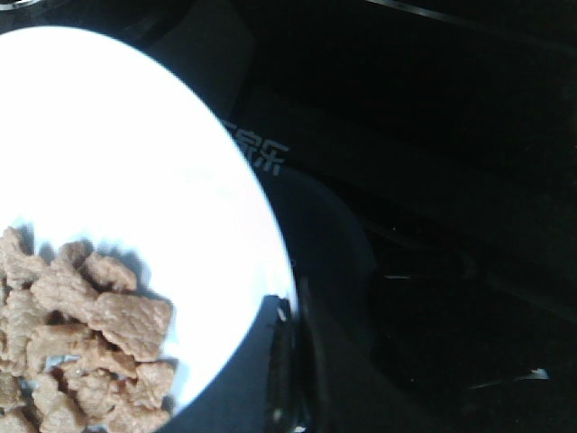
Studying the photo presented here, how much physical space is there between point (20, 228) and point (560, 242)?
0.206 metres

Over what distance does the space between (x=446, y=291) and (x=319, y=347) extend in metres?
0.116

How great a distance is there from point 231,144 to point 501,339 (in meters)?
0.132

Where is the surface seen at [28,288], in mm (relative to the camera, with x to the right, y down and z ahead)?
(-89, 28, 156)

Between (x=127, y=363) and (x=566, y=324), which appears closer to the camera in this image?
(x=127, y=363)

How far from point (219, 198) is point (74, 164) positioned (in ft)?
0.193

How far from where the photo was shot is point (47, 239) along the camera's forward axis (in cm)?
16.3

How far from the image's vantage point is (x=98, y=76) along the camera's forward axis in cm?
13.4

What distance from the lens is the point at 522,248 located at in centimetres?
17.8

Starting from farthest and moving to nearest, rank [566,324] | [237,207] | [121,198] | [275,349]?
[566,324] → [121,198] → [237,207] → [275,349]

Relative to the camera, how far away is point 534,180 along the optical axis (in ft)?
0.594

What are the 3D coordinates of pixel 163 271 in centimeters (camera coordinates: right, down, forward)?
(-4.0, 2.1, 14.6)

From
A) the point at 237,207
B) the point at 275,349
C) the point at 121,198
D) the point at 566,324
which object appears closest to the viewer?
the point at 275,349

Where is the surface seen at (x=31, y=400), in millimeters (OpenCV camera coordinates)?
(-84, 64, 148)

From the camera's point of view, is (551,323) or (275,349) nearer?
(275,349)

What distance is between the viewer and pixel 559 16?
0.612 feet

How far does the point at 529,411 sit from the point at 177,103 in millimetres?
169

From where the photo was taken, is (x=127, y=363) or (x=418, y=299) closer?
(x=127, y=363)

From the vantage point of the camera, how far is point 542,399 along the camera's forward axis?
0.169m

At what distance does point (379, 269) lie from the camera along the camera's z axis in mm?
192

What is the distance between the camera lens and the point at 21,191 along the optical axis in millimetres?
165

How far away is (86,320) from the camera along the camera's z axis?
0.474 feet

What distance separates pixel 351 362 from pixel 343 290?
115 mm
